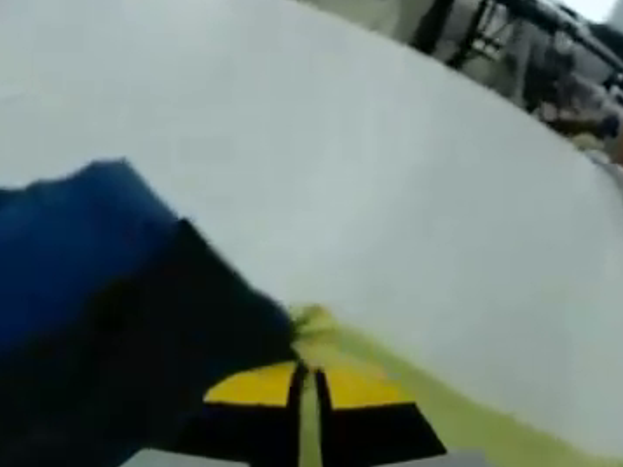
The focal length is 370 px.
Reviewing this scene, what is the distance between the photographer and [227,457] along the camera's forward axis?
64 millimetres

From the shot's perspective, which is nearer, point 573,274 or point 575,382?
point 575,382

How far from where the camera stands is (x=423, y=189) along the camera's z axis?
0.254m

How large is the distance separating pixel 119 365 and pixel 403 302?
140 mm

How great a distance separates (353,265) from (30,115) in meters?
0.266

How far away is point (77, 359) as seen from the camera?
0.125 m

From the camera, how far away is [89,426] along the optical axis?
11.1 centimetres

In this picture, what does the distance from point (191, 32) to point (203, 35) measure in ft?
0.061

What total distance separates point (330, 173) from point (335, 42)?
0.254 meters

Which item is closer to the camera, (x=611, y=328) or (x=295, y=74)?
(x=611, y=328)

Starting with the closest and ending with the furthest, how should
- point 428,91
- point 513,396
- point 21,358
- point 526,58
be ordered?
1. point 21,358
2. point 513,396
3. point 428,91
4. point 526,58

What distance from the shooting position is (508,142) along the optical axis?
339 millimetres

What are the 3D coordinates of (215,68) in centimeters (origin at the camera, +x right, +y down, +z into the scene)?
(-8.8, -15.0, 30.8)

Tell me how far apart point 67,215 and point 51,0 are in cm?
50.6

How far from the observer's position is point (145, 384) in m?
0.129

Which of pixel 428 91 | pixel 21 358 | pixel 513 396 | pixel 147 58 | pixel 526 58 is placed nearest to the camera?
pixel 21 358

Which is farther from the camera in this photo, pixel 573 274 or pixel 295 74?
pixel 295 74

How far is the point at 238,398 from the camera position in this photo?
0.086 metres

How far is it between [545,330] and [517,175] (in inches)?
6.37

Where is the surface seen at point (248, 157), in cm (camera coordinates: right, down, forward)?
(-4.1, -4.9, 23.6)

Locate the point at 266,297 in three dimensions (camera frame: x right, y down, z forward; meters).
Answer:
(-0.020, 0.028, 0.159)

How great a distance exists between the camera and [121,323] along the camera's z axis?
0.460 ft

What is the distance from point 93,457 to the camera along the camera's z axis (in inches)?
4.08
